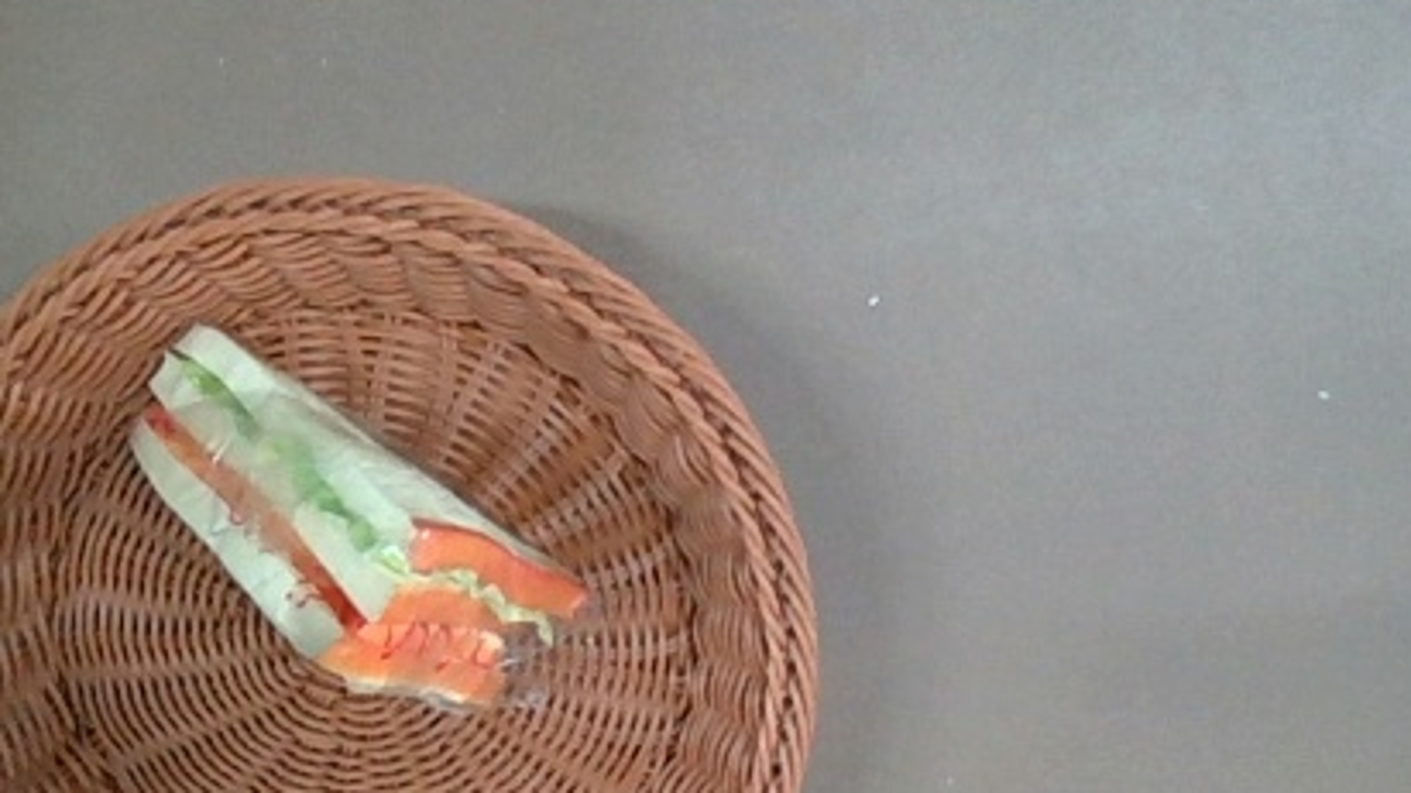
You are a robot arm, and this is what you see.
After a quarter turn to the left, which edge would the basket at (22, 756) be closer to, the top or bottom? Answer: Bottom
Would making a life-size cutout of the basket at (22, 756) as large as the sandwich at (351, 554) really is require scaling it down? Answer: Yes
